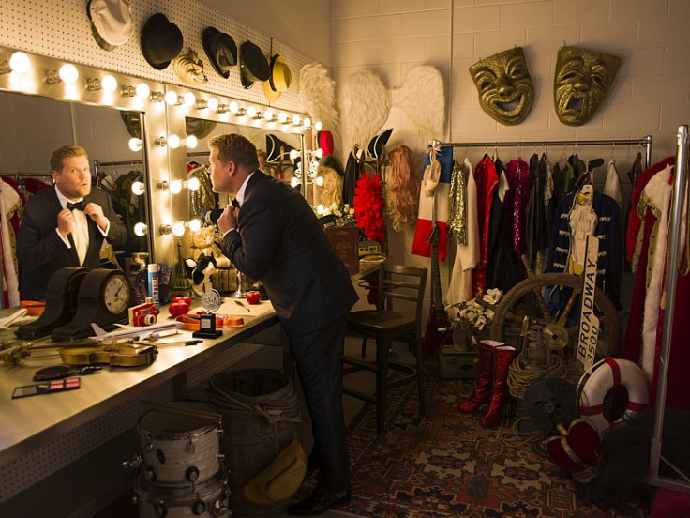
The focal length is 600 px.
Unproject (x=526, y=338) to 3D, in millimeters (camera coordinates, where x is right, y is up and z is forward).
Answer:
(1083, -473, 3600)

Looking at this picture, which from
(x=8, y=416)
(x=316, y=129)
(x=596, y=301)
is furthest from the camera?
(x=316, y=129)

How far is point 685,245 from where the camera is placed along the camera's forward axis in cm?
316

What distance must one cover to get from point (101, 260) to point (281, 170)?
182 centimetres

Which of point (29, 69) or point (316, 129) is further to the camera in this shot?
point (316, 129)

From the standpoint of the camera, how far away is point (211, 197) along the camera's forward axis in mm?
3396

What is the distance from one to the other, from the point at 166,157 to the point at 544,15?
305 centimetres

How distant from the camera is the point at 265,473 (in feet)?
8.21

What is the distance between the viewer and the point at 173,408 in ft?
7.17

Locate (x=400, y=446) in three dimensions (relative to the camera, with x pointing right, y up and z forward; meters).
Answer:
(0.31, -1.04, 3.36)

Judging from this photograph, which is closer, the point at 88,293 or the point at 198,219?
the point at 88,293

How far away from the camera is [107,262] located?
2.74 metres

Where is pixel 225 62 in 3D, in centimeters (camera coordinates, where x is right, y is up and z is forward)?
(-68, 112, 345)

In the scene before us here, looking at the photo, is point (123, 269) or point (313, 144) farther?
point (313, 144)

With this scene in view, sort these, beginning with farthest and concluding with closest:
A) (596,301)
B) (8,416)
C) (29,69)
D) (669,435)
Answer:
(596,301), (669,435), (29,69), (8,416)

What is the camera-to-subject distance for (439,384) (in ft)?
14.1

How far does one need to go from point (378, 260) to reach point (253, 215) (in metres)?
2.00

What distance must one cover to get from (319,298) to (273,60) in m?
2.08

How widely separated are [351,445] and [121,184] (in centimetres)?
184

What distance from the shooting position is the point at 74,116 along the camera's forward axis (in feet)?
8.21

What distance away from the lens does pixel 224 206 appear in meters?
3.49

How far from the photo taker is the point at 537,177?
4.26 metres

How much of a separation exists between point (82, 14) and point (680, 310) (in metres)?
3.28
